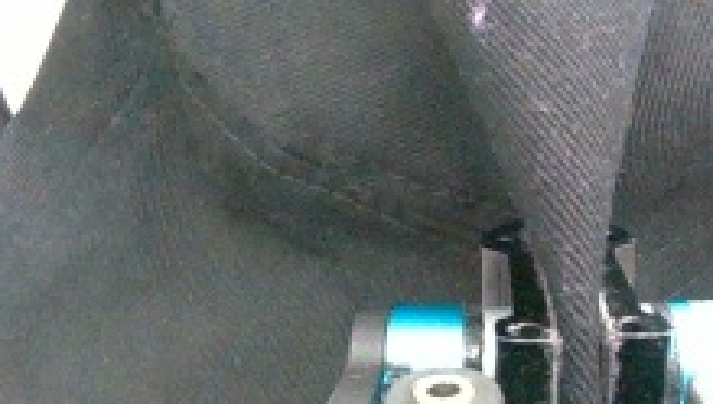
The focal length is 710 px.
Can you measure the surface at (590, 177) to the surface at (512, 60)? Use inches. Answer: 0.8 in.
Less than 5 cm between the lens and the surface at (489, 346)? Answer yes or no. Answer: No.
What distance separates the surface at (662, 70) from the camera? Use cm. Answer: 13.4 cm.
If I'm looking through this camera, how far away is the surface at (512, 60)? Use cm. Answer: 9.6 cm.
